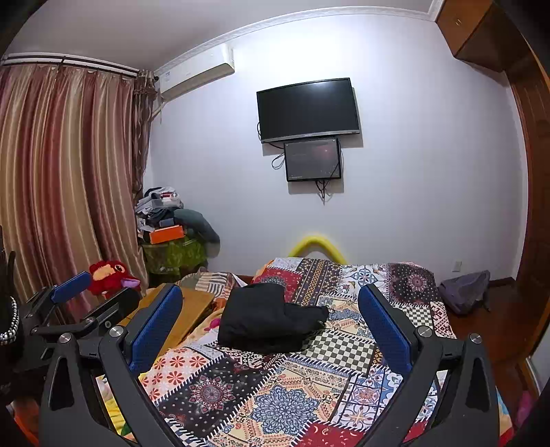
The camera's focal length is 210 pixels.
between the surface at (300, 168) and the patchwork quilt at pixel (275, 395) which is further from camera The surface at (300, 168)
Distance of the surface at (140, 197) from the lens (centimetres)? Approximately 189.0 centimetres
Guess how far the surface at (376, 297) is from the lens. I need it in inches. Approximately 3.6 inches
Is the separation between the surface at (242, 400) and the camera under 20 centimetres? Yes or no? No
